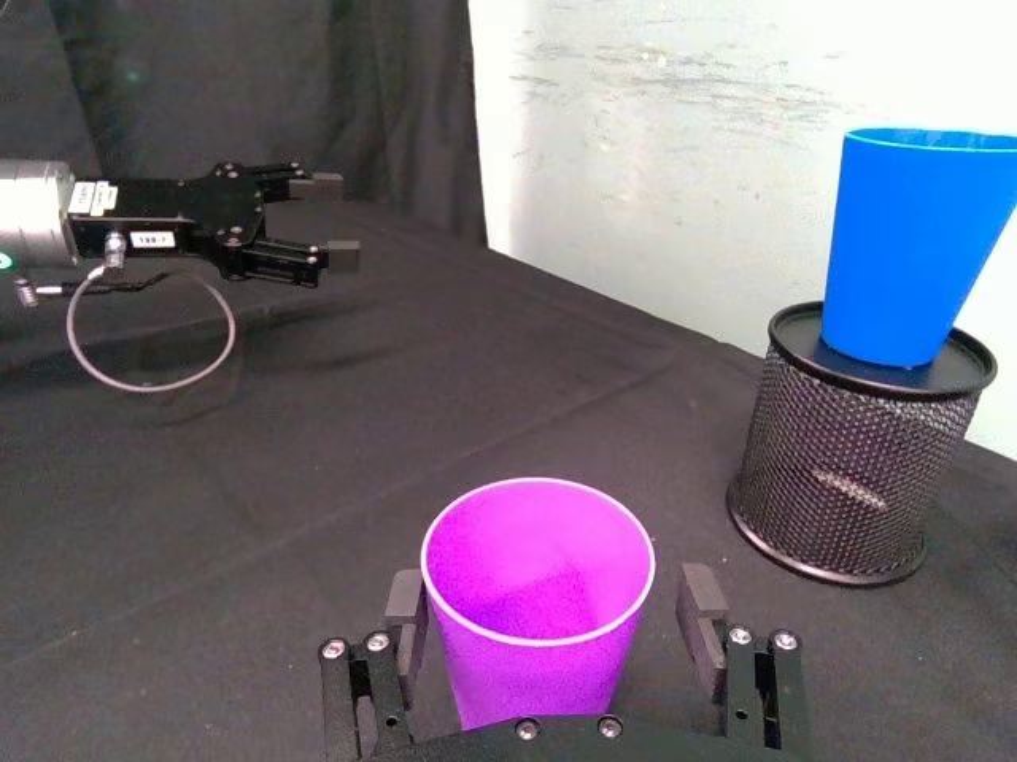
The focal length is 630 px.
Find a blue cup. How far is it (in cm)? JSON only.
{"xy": [927, 197], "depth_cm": 20.6}
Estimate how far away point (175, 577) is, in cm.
26.9
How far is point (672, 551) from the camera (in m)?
0.286
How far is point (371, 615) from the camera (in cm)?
25.2
